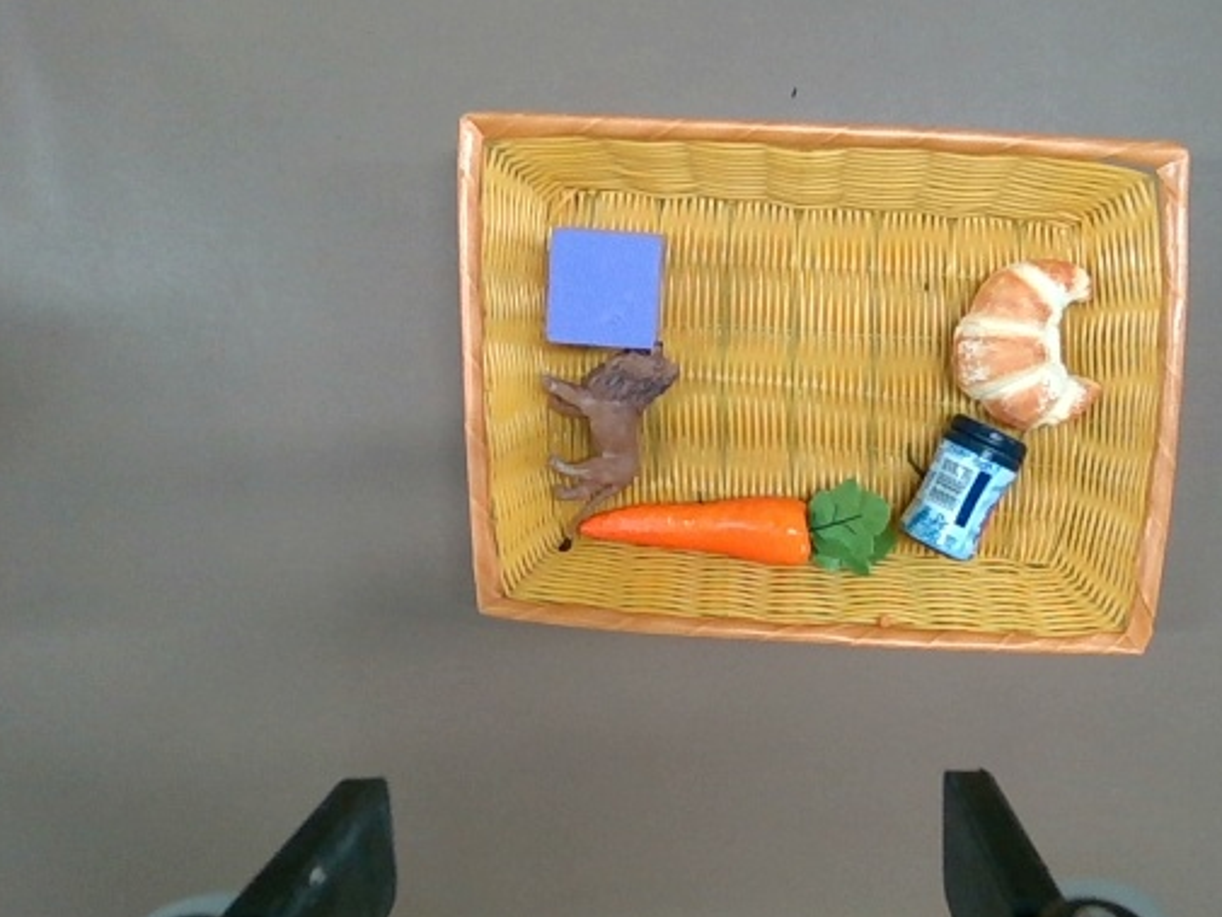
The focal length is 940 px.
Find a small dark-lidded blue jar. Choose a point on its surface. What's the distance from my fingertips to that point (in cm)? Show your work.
Where the fingertips would meet: pixel (672, 787), depth ≈ 16.4 cm
Small dark-lidded blue jar: pixel (978, 460), depth ≈ 53.5 cm
Forward = object depth - fingertip depth = 53.5 - 16.4 = 37.1 cm
Right of the fingertips ≈ 15.1 cm
Down from the fingertips ≈ -5.2 cm
Straight-line distance = √(forward² + right² + down²) = √(37.1² + 15.1² + (-5.2)²) = 40.4 cm
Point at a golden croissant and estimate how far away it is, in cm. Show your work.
Position in the image: (1010, 368)
Opposite edges: (1018, 265), (1029, 426)
Span in pixels = √((1029 - 1018)² + (426 - 265)²) = 161 px
True span ≈ 9.2 cm
Depth = focal length × true span / span in pixels = 940 × 9.2 / 161 = 53.7 cm
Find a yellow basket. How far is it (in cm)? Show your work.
Position in the image: (833, 250)
Opposite edges: (466, 370), (1179, 398)
Span in pixels = √((1179 - 466)² + (398 - 370)²) = 714 px
True span ≈ 39.3 cm
Depth = focal length × true span / span in pixels = 940 × 39.3 / 714 = 51.7 cm
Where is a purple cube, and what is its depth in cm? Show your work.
Position in the image: (608, 274)
Opposite edges: (601, 344), (608, 230)
Span in pixels = √((608 - 601)² + (344 - 230)²) = 114 px
True span ≈ 6.1 cm
Depth = focal length × true span / span in pixels = 940 × 6.1 / 114 = 50.3 cm
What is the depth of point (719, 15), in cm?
54.8
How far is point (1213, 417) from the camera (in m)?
0.57
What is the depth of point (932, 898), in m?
0.63
